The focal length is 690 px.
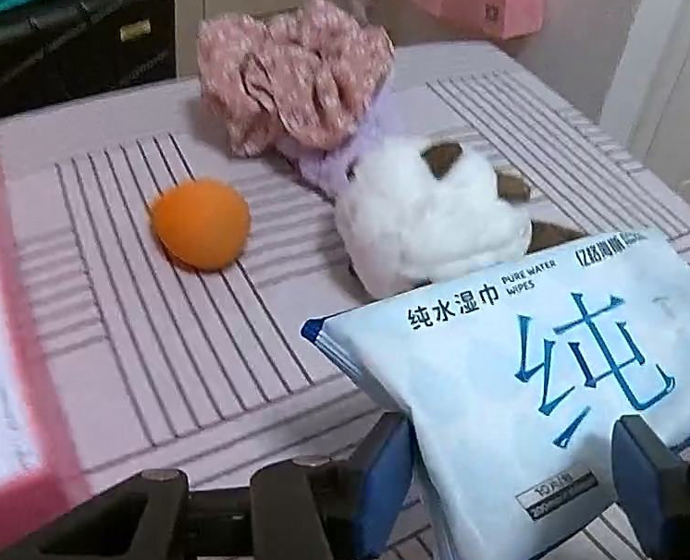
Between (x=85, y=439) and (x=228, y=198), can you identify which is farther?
(x=228, y=198)

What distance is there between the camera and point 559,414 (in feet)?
0.534

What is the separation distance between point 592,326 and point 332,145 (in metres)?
0.198

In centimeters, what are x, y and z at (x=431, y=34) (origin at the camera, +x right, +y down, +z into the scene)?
(13.8, -42.7, 114.3)

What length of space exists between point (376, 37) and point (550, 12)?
2.252ft

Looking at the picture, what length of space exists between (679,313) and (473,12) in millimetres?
885

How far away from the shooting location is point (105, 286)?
12.17 inches

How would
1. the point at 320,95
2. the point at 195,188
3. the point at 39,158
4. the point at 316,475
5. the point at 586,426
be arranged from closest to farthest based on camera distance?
the point at 316,475, the point at 586,426, the point at 195,188, the point at 320,95, the point at 39,158

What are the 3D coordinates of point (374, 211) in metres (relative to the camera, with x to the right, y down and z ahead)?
(0.011, -0.028, 0.278)

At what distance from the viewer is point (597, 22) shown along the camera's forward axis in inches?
34.01

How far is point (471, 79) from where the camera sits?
0.480 metres

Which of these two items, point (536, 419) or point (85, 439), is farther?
point (85, 439)

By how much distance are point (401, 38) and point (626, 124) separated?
467 mm

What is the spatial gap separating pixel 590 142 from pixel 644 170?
4.1cm

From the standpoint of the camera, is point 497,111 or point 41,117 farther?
point 497,111

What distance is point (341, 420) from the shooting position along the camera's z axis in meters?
0.270

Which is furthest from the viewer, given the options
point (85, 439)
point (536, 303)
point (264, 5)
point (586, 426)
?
point (264, 5)

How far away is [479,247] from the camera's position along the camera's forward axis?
0.918 feet

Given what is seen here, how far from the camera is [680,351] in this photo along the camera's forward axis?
17.5 centimetres

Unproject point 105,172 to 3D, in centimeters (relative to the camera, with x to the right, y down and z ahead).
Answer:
(-13.6, -5.8, 36.7)

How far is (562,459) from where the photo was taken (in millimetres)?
156

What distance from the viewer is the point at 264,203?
1.179 ft

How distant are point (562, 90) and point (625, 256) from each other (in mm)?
854
